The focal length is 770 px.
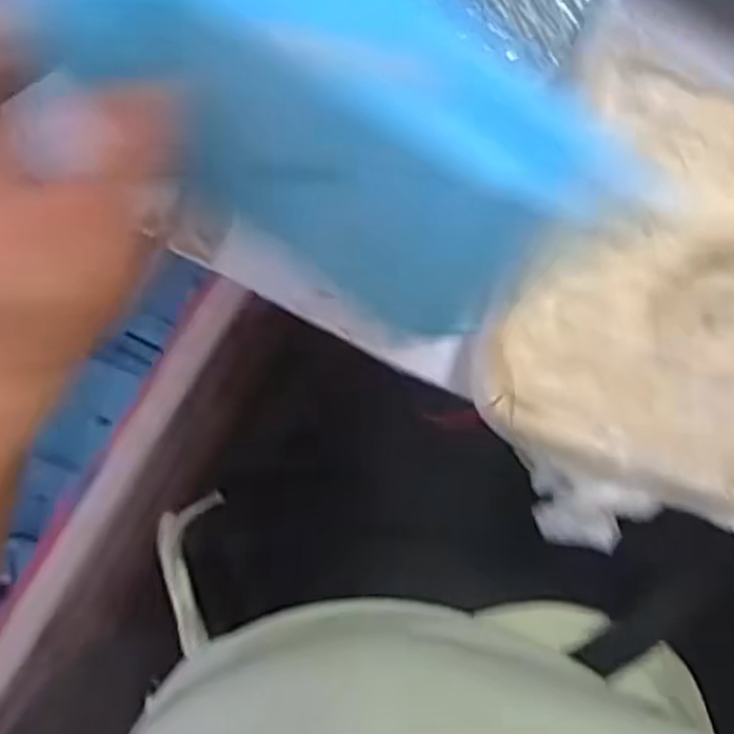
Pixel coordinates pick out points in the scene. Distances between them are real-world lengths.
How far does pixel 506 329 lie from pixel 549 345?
0.020 metres

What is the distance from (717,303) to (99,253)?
10.38 inches

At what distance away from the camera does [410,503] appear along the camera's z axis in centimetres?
46.7

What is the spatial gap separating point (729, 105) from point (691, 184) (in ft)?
0.138

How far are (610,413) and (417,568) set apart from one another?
167 millimetres

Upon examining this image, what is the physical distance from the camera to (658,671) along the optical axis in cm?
41.6

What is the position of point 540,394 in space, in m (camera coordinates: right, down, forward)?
(0.078, 0.010, 0.342)

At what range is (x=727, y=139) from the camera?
1.052ft

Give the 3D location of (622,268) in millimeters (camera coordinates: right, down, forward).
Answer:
(115, -44, 331)

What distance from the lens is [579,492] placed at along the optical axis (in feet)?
1.172

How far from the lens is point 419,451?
18.44 inches

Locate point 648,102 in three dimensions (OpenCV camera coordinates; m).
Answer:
(0.127, -0.118, 0.319)

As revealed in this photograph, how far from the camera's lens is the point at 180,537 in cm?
52.2

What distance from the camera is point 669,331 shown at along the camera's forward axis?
0.339 metres

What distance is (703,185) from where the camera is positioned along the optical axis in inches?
12.75

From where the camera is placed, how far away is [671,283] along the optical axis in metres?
0.334
